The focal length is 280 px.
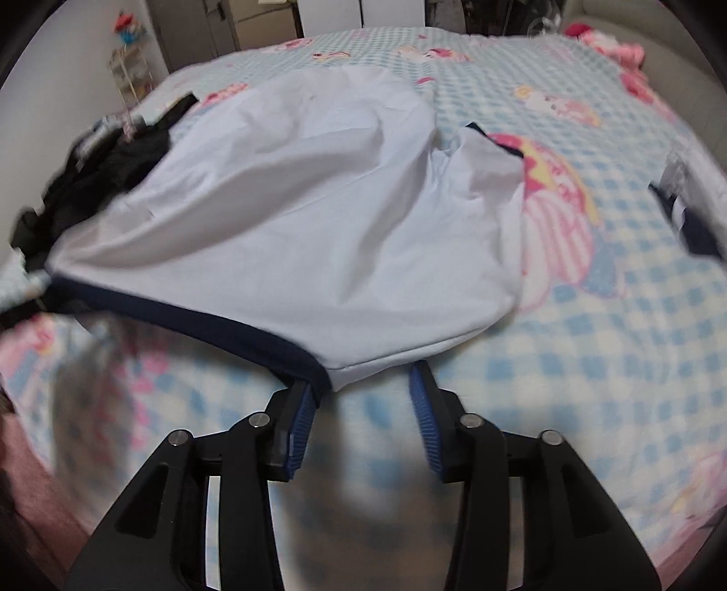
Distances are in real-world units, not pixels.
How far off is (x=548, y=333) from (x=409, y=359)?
84mm

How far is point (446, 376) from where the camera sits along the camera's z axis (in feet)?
0.40

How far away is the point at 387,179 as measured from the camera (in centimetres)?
17.0

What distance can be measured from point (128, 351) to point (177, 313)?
0.10 metres

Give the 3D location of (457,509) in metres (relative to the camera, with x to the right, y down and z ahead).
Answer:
(0.042, 0.093, 0.090)

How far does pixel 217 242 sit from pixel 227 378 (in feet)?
0.28

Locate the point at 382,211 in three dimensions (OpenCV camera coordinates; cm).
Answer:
(1.2, -5.0, 15.9)

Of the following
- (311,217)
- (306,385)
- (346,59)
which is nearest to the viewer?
(306,385)

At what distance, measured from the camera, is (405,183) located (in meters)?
0.17

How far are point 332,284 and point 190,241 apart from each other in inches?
4.09

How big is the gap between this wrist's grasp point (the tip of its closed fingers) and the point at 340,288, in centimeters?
4.3

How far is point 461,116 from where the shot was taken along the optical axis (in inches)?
10.68

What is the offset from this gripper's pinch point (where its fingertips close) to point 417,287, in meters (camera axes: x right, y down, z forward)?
(0.026, -0.041, 0.007)

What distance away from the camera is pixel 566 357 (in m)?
0.12

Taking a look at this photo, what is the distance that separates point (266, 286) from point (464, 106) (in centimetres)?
34.3

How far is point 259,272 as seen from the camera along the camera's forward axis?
0.472ft

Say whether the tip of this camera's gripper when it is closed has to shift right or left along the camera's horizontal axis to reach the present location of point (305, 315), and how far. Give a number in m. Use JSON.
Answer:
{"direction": "left", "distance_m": 0.027}

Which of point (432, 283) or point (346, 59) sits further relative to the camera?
point (346, 59)

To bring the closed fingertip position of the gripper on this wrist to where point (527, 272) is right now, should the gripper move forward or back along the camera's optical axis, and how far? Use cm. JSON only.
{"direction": "forward", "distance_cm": 2.6}

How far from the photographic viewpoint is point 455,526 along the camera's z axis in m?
0.09

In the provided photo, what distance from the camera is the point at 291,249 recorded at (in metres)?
0.15

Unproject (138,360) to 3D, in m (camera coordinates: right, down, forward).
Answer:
(-0.155, 0.044, 0.144)

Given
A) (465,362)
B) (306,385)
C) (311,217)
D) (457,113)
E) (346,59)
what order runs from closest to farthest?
(306,385)
(465,362)
(311,217)
(457,113)
(346,59)

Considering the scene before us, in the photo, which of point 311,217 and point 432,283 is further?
point 311,217

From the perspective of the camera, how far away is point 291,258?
0.485 ft

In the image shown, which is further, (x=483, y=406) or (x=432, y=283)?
(x=432, y=283)
